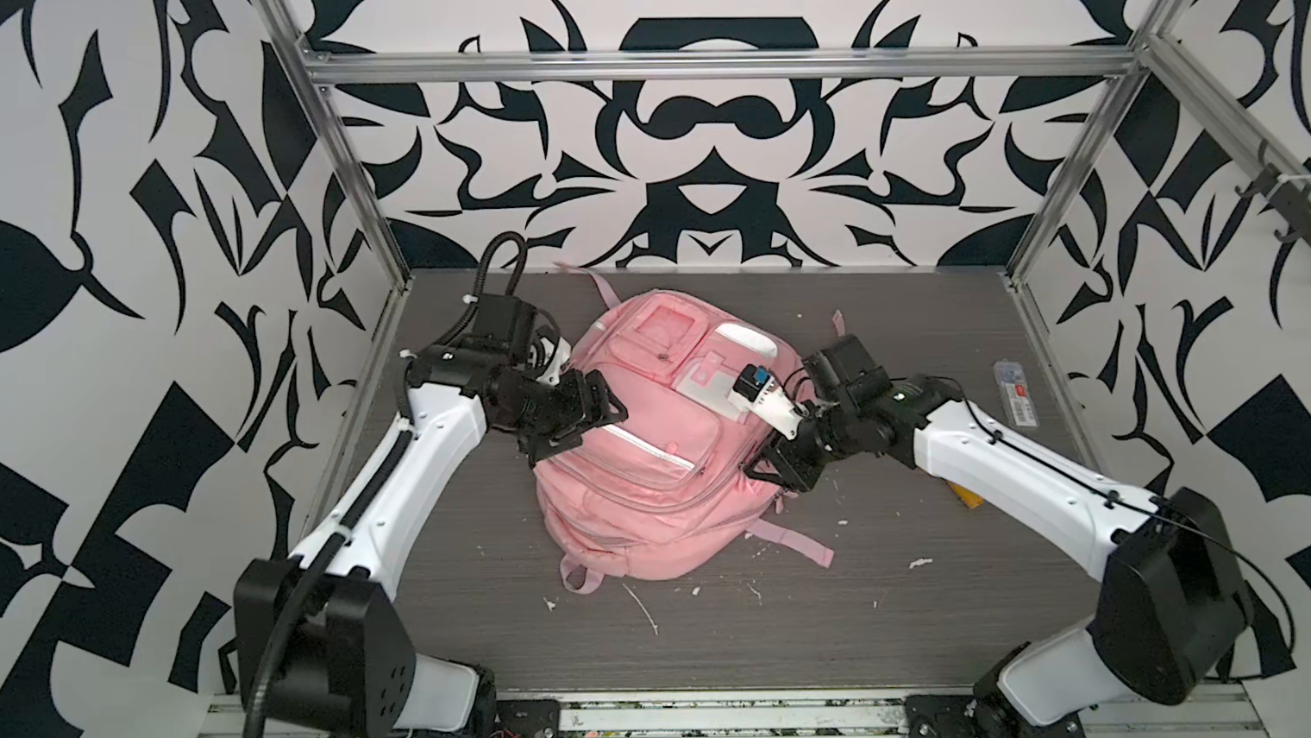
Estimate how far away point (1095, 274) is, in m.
1.067
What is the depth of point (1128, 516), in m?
0.465
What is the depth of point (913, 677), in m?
0.805
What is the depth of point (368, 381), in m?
1.148
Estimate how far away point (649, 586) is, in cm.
86.8
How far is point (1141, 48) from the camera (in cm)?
93.0
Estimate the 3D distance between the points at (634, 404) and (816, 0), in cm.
61.9
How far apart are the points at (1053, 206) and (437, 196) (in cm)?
108.7
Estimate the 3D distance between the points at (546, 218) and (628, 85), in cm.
32.1
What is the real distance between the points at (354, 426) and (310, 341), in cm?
16.6
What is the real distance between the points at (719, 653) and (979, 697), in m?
0.297
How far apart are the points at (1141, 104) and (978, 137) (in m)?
0.223
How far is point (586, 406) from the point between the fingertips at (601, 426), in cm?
10.1
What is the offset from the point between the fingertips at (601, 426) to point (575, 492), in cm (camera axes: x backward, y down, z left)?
-4.2, 9.2, 3.9
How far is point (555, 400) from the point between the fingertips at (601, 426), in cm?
11.4
